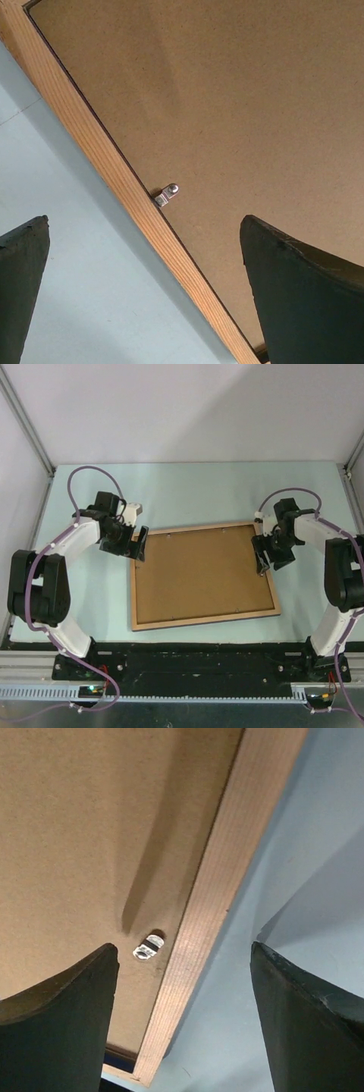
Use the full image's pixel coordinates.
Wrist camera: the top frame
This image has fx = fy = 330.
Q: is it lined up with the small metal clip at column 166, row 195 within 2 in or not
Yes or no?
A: Yes.
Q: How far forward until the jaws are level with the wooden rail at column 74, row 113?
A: It's 5.3 cm.
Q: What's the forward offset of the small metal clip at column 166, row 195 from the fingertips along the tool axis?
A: Estimated 4.2 cm.
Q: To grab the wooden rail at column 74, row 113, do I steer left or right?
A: Easy: left.
